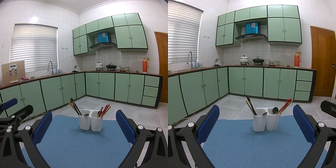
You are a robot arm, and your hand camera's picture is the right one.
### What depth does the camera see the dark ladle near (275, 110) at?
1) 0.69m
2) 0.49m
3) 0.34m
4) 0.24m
2)

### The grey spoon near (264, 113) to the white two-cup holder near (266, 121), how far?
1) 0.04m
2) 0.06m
2)

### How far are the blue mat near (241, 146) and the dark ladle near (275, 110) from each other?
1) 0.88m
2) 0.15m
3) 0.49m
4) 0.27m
4)

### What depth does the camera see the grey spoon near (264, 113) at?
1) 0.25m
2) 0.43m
2)

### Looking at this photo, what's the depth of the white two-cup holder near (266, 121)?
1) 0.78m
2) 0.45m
2)

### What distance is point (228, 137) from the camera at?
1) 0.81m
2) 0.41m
2)

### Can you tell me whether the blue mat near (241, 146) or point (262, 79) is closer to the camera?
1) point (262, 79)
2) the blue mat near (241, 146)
2)

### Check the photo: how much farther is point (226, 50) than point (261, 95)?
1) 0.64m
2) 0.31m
1)

